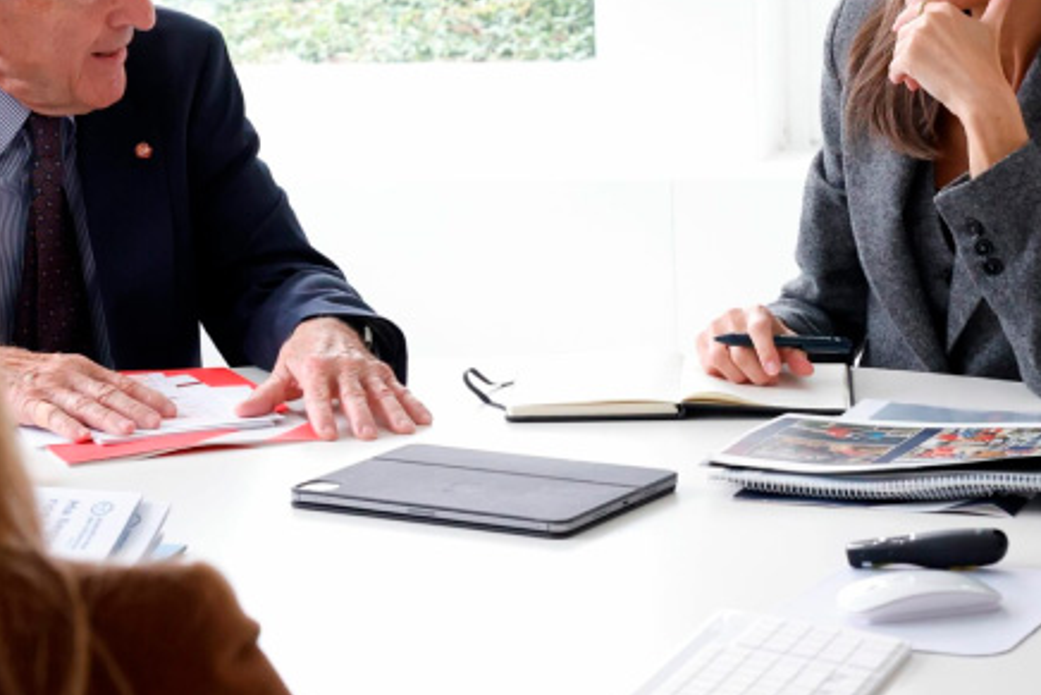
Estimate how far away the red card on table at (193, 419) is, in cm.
230.5
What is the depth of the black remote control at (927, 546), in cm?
176.7
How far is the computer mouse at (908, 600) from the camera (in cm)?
167.3
